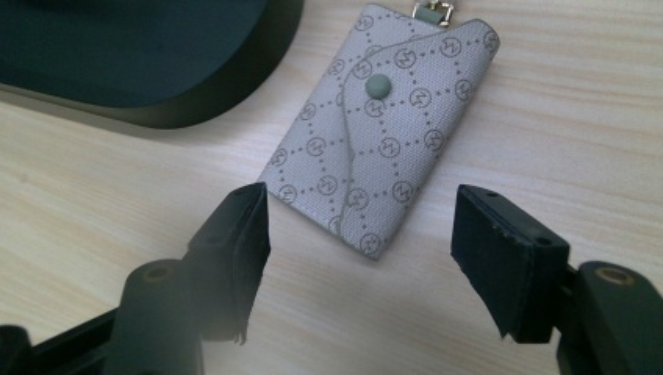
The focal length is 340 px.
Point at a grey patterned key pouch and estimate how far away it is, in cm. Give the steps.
Pixel: (383, 127)
Edge pixels: (316, 223), (435, 25)
Size in pixels = sqrt((435 - 316)**2 + (223 - 25)**2) = 231 px
True size ~ 9.9 cm
Depth = focal length * true size / size in pixels = 340 * 9.9 / 231 = 14.6 cm
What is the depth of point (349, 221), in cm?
13.2
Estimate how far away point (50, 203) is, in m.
0.203
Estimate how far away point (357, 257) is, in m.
0.153
